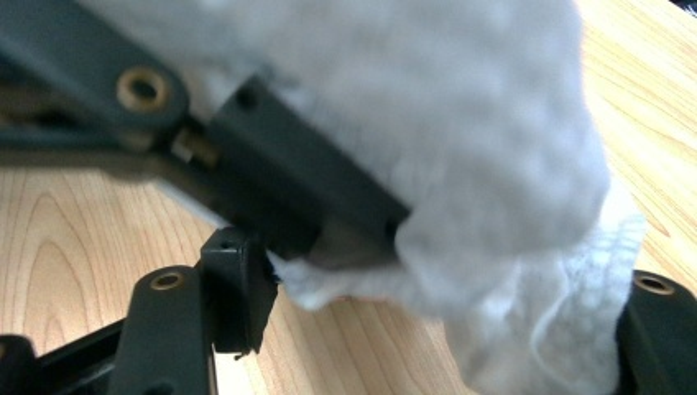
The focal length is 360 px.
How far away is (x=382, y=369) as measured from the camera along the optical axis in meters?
0.15

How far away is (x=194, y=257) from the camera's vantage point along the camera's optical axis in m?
0.17

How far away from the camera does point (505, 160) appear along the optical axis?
1.70 inches

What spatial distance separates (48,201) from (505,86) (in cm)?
22.0

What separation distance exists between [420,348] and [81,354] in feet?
0.41

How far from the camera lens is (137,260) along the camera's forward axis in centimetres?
16.7

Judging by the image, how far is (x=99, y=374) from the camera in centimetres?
6.4

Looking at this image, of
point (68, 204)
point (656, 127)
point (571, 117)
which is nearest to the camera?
point (571, 117)

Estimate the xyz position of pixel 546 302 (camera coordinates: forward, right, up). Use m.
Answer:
(0.061, 0.034, -0.018)

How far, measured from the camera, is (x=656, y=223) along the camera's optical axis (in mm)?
189

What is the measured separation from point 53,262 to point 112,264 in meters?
0.03

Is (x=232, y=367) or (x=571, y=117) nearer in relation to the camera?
(x=571, y=117)

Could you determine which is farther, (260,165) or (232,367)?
(232,367)

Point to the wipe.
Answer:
[495, 165]

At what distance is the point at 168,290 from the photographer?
6.5 centimetres

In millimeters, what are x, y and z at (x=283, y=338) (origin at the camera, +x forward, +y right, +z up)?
(153, -27, -60)

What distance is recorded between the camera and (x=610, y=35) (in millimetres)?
273
